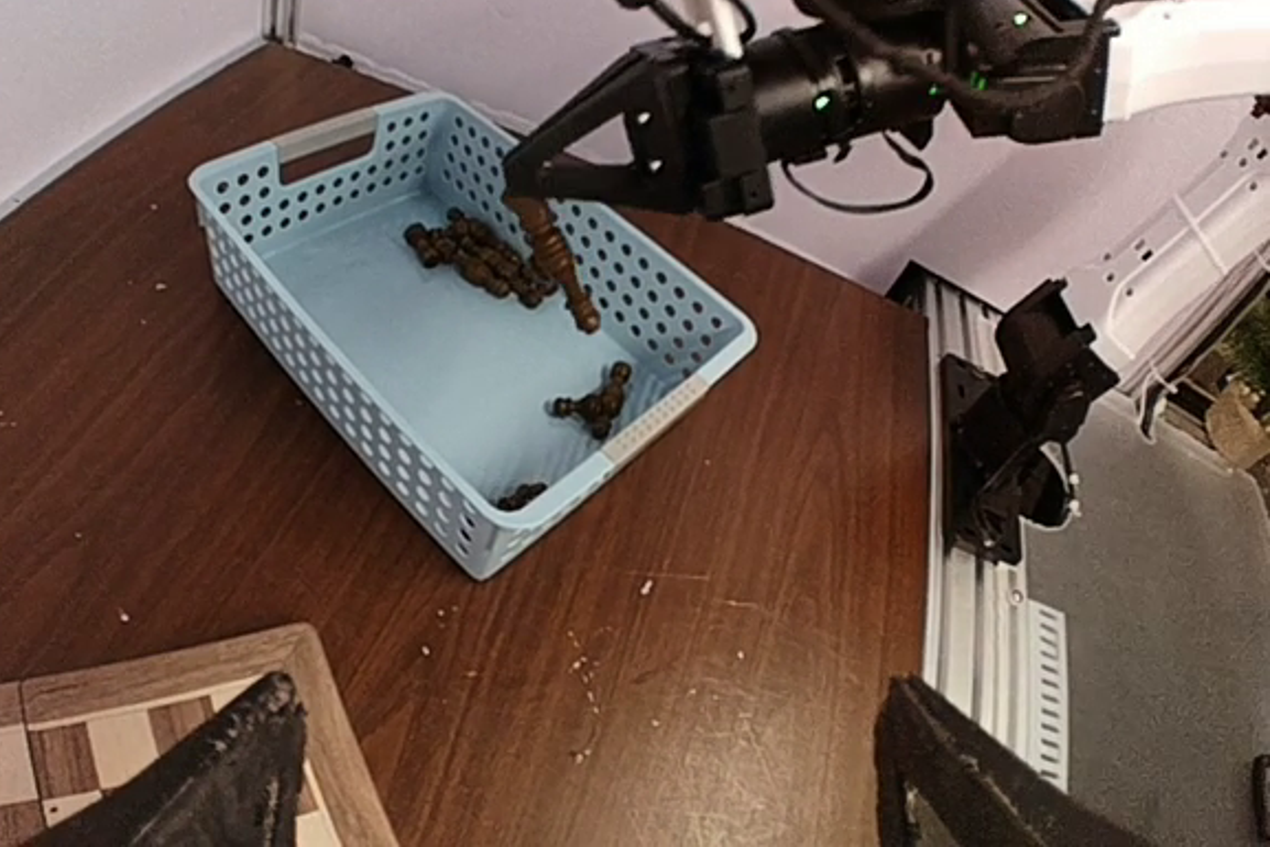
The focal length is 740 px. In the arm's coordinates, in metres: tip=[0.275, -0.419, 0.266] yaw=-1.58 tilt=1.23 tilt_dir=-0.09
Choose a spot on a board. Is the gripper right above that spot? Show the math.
Board: at (49, 749)
Spot straight below the gripper: below the picture
Gap right in the picture ≈ -0.179 m
Gap up in the picture ≈ 0.007 m
Picture right, in the arm's axes = (cos(yaw), sin(yaw)) = (cos(-1.58), sin(-1.58)) = (-0.009, -1.000)
Picture up, in the arm's axes = (-sin(yaw), cos(yaw)) = (1.000, -0.009)
Move = gap right · picture right + gap up · picture up = -0.179 · (-0.009, -1.000) + 0.007 · (1.000, -0.009) = (0.009, 0.179) m
New position = tip + move = (0.275, -0.419) + (0.009, 0.179) = (0.284, -0.240) m
Length of the move = √(0.009² + 0.179²) = 0.179 m
Lined up (within 0.02 m)? 0.179 ≥ 0.02, so no
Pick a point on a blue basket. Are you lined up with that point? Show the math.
Blue basket: at (436, 375)
Spot straight below the gripper: below the picture
Gap right in the picture ≈ -0.041 m
Gap up in the picture ≈ 0.274 m
Picture right, in the arm's axes = (cos(yaw), sin(yaw)) = (cos(-1.58), sin(-1.58)) = (-0.009, -1.000)
Picture up, in the arm's axes = (-sin(yaw), cos(yaw)) = (1.000, -0.009)
Move = gap right · picture right + gap up · picture up = -0.041 · (-0.009, -1.000) + 0.274 · (1.000, -0.009) = (0.274, 0.039) m
New position = tip + move = (0.275, -0.419) + (0.274, 0.039) = (0.549, -0.380) m
Length of the move = √(0.274² + 0.039²) = 0.277 m
Lined up (within 0.02 m)? 0.277 ≥ 0.02, so no
